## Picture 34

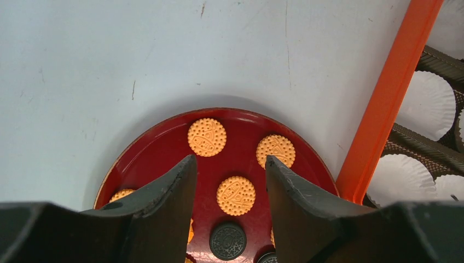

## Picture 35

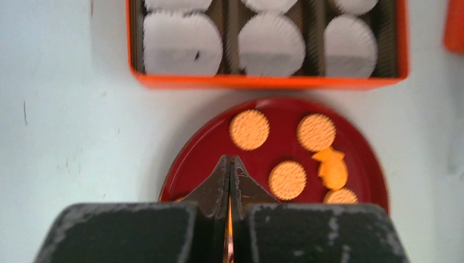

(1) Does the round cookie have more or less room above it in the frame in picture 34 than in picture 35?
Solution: More.
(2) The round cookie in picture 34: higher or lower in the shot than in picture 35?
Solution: Lower.
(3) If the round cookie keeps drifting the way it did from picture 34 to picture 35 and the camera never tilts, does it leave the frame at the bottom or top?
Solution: Top.
